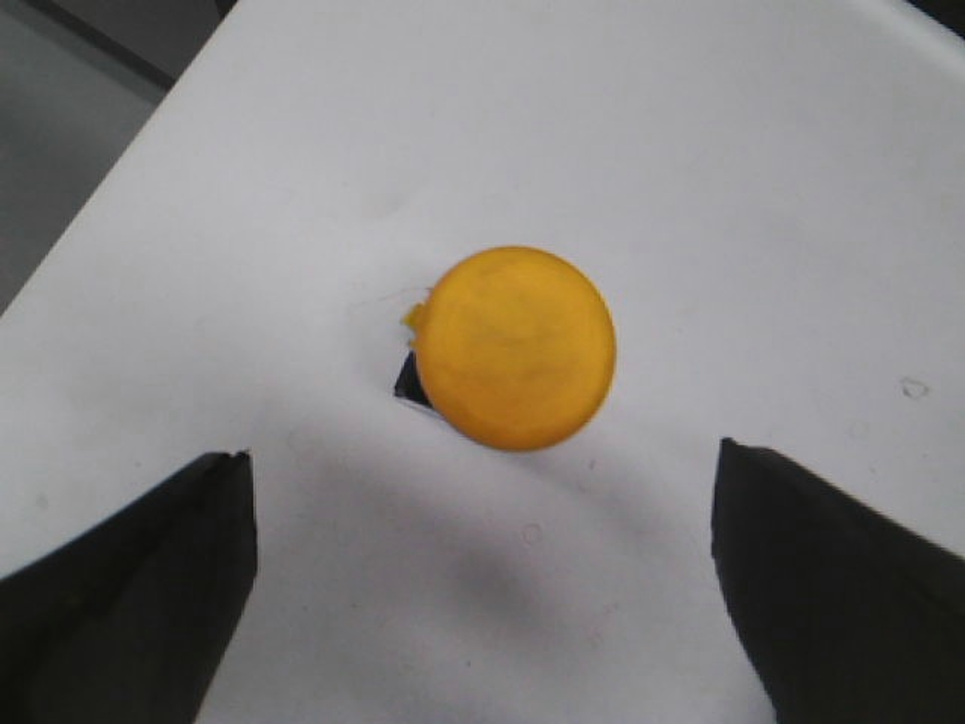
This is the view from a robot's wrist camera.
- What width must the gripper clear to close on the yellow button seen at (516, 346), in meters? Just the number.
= 0.039
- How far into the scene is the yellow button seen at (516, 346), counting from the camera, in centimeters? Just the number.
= 13.9
